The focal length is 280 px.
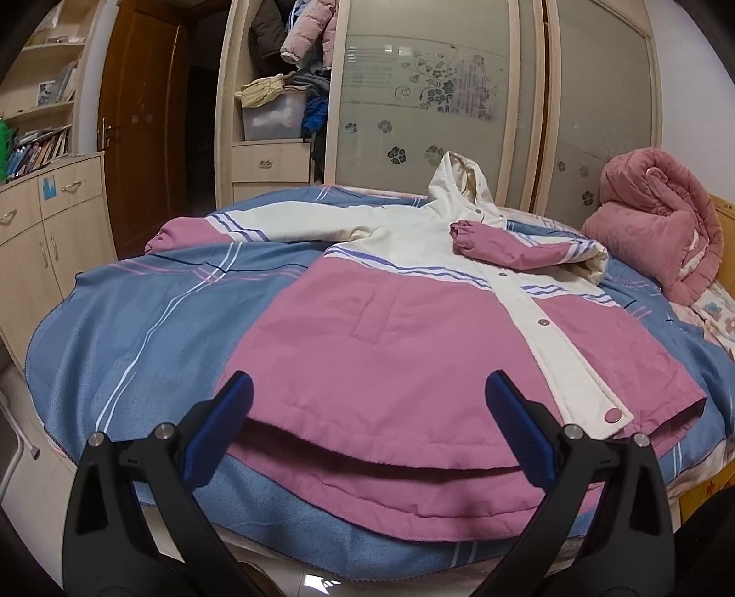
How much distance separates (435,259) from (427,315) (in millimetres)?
186

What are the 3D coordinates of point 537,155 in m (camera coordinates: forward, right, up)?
(1.026, 0.784, 0.629)

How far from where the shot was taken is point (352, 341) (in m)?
0.219

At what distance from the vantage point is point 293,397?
15.4 cm

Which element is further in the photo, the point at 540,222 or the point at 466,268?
the point at 540,222

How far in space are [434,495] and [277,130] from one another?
4.711ft

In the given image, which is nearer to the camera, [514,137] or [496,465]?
[496,465]

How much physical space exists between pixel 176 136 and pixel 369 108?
1.653 m

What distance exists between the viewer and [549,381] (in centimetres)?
19.9

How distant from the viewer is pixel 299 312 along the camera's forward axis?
23.5cm

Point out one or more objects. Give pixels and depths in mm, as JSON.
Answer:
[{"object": "blue striped cover", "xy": [138, 330], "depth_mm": 222}]

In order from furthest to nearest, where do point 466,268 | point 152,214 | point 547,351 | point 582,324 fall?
point 152,214 → point 466,268 → point 582,324 → point 547,351

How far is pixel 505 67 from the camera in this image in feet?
2.717

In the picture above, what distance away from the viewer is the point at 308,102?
106.6 cm

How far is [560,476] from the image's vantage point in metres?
0.047

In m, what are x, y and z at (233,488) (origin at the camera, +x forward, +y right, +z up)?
(0.138, -0.090, -0.132)

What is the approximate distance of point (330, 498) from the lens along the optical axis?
0.140m

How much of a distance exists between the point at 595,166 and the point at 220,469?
65.27 inches
